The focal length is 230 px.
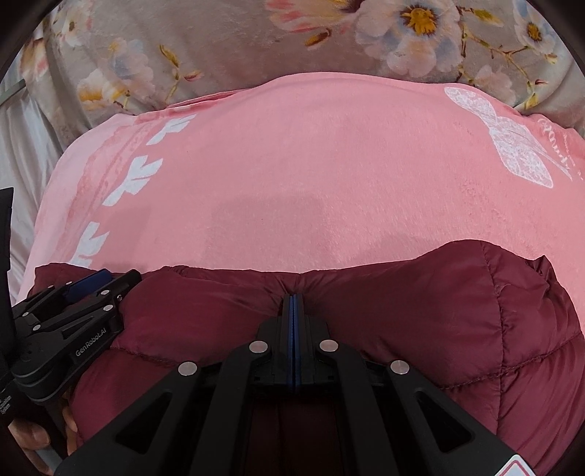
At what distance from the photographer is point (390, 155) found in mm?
194

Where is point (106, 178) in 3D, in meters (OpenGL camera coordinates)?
(-0.347, 0.124, -0.299)

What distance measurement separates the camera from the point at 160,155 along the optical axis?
0.306 m

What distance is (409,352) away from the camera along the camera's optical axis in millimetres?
80

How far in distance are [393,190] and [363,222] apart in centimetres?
4.4

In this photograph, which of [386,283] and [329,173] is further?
[329,173]

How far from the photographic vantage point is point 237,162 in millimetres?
239

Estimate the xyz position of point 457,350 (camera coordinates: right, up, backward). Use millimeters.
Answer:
(70, -45, -70)

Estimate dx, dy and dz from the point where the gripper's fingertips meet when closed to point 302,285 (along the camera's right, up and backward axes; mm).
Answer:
(4, 13, -2)

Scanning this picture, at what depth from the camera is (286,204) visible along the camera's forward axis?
0.184 meters

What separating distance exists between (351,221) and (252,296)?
88 mm

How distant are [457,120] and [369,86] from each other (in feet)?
0.483

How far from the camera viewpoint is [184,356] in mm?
94

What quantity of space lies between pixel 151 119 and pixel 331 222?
508 mm

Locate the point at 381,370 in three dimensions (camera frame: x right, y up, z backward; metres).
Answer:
(0.033, -0.047, -0.071)

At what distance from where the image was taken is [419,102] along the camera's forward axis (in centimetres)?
24.5

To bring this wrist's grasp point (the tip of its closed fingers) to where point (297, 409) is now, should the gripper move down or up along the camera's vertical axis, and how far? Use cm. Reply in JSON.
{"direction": "down", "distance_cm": 3.2}

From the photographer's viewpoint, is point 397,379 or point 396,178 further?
point 396,178

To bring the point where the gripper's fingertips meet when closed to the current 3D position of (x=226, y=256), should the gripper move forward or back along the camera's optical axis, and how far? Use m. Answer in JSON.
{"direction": "forward", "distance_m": 0.034}

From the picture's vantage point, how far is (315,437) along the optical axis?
6.7 centimetres

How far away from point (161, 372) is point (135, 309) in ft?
0.164

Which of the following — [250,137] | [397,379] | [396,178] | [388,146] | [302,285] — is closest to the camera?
[397,379]

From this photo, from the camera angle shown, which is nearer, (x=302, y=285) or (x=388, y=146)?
(x=302, y=285)

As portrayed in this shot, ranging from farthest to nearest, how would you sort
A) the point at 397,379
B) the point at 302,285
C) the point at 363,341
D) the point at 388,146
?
the point at 388,146, the point at 302,285, the point at 363,341, the point at 397,379

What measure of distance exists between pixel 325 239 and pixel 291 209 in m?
0.042

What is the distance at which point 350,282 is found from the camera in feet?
0.394

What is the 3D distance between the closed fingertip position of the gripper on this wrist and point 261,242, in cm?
5.9
